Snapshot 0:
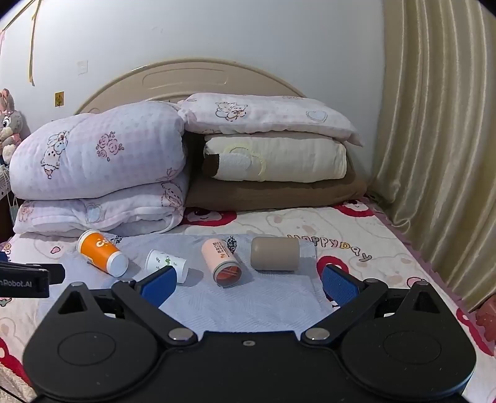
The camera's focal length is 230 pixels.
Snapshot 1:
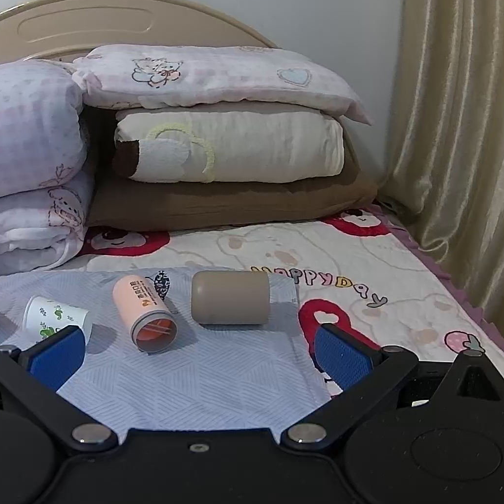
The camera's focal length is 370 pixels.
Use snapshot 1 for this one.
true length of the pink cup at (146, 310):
11 cm.
